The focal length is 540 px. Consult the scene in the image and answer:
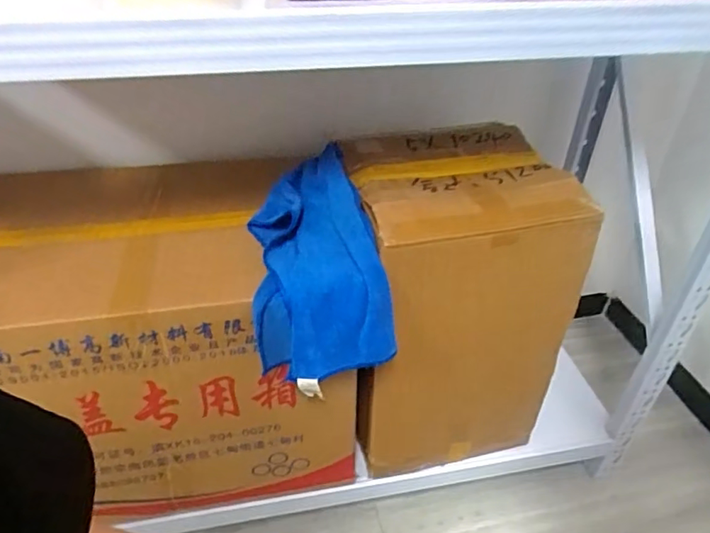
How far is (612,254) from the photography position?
144.3cm

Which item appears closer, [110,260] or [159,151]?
[110,260]

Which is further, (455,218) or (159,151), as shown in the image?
(159,151)

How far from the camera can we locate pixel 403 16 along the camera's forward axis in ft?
1.681

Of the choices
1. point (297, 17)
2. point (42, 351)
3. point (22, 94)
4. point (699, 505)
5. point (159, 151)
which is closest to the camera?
point (297, 17)

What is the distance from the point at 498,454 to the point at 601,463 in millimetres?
249

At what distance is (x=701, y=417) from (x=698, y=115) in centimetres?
70.0

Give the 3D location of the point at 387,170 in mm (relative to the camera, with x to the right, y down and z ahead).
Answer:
(48, -142, 802)

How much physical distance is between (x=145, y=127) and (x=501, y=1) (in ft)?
2.232

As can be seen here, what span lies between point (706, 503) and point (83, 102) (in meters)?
1.424

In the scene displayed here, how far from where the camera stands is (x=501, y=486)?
112.7 centimetres

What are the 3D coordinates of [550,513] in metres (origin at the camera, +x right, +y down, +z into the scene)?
(0.394, 0.498, 1.097)

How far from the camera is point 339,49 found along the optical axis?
513 mm

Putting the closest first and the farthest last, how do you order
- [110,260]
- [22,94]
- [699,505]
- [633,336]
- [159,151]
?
[110,260]
[22,94]
[159,151]
[699,505]
[633,336]

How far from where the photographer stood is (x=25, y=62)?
46.9cm

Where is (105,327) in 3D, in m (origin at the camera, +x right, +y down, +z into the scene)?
(-0.302, 0.073, 0.659)

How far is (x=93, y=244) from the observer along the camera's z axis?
77.5 centimetres

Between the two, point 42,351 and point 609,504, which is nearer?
point 42,351

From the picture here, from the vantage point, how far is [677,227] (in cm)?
135.5

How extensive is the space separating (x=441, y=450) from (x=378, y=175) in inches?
19.39

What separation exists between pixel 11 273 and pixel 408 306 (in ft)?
1.721

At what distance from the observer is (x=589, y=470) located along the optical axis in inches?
45.11

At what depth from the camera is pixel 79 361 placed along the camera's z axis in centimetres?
67.7
